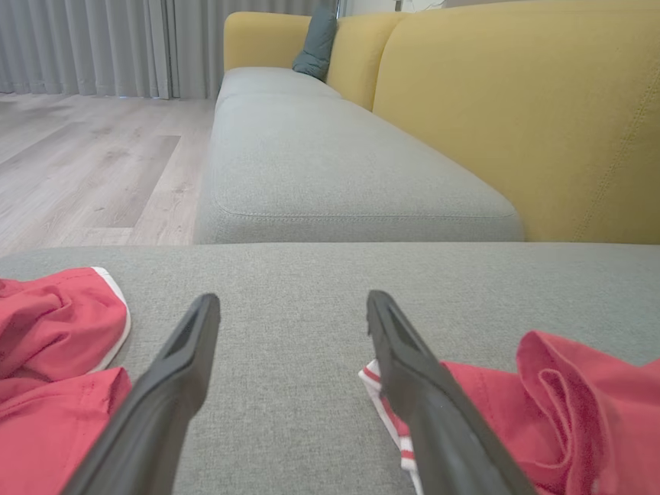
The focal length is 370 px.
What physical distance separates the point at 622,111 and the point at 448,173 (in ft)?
0.897

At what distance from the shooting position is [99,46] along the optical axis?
118.78 inches

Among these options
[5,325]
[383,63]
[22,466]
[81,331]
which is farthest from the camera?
[383,63]

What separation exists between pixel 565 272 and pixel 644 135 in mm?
333

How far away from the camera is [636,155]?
1.939 ft

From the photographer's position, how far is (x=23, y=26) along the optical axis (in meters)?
2.821

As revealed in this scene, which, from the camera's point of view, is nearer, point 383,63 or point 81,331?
point 81,331

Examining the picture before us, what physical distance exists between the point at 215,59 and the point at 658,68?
3423 millimetres

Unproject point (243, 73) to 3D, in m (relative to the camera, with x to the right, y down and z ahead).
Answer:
(-0.495, -0.989, 2.136)

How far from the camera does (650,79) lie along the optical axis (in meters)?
0.560

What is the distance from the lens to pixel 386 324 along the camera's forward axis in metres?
0.096

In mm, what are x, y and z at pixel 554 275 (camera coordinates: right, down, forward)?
(224, 29, 393)

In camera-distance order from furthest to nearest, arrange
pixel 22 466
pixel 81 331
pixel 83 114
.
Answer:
pixel 83 114
pixel 81 331
pixel 22 466

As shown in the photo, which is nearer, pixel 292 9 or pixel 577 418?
pixel 577 418

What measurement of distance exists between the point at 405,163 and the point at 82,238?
0.963 m

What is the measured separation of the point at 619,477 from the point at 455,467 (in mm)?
139

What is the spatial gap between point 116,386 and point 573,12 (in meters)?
0.895

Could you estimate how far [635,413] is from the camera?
0.172m

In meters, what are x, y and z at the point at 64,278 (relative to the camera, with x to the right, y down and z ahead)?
(-0.213, 0.024, 0.276)

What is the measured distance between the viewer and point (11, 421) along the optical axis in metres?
0.173

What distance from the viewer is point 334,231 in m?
0.585

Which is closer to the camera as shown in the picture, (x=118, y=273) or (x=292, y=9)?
(x=118, y=273)

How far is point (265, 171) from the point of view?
0.653m
